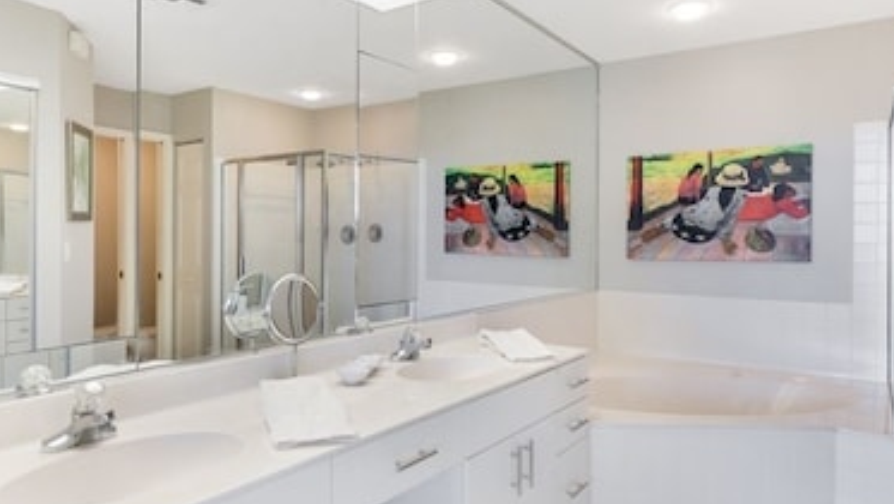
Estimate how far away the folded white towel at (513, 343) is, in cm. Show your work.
Edge pixels: (480, 332), (555, 354)
Real size ≈ 30.9 cm
Apparent size = √((555 - 480)² + (354 - 332)²) = 78 px
Focal length ≈ 590 px
Depth = focal length · real size / apparent size = 590 · 30.9 / 78 = 233.7 cm
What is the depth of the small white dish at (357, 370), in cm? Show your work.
Edge pixels: (338, 381), (383, 359)
Real size ≈ 15.8 cm
Apparent size = √((383 - 338)² + (381 - 359)²) = 50 px
Depth = focal length · real size / apparent size = 590 · 15.8 / 50 = 186.4 cm
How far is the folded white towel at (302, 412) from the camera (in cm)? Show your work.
Edge pixels: (262, 412), (348, 413)
Real size ≈ 21.0 cm
Apparent size = √((348 - 262)² + (413 - 412)²) = 86 px
Depth = focal length · real size / apparent size = 590 · 21.0 / 86 = 144.1 cm
